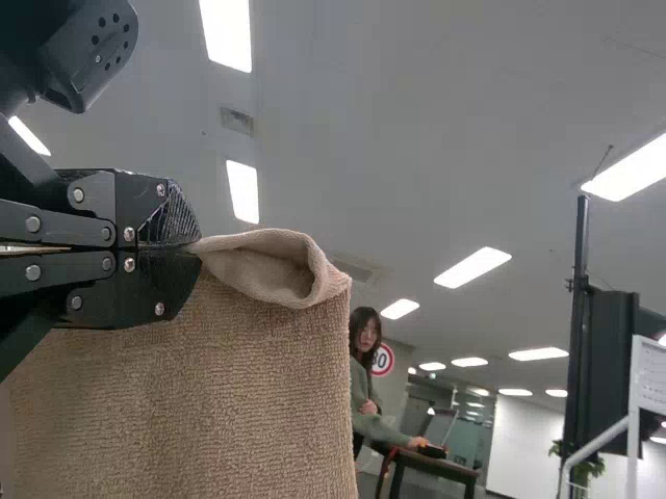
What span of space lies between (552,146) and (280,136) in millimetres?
1860

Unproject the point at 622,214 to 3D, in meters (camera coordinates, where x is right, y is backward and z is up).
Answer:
(1.980, -2.821, 0.226)

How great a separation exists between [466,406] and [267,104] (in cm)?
624.2

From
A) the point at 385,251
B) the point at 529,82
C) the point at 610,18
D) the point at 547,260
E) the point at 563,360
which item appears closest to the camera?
the point at 610,18

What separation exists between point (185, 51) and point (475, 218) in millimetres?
2477

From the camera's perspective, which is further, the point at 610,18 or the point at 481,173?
the point at 481,173

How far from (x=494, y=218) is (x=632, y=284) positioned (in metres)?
1.57

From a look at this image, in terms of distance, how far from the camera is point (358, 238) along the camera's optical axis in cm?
441.5

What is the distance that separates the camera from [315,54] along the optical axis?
229.7 centimetres

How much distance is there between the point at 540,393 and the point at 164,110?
23.844ft

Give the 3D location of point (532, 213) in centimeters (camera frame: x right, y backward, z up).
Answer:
(149.4, -313.5, 25.8)

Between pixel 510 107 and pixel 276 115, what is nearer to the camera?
pixel 510 107

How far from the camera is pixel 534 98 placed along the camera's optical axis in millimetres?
2146

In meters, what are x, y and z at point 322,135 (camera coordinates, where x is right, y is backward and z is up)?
(-0.113, -2.976, 0.811)

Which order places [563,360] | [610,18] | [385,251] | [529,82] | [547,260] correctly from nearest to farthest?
[610,18]
[529,82]
[547,260]
[385,251]
[563,360]

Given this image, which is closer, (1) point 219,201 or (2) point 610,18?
(2) point 610,18

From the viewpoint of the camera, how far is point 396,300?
5916mm

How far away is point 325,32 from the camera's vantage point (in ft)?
7.01

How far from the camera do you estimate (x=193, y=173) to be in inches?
159.80

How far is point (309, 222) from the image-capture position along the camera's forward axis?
4401 mm

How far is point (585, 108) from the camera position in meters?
2.11

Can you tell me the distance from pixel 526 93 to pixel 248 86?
169.7 centimetres

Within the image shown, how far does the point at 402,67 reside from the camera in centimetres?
220.6
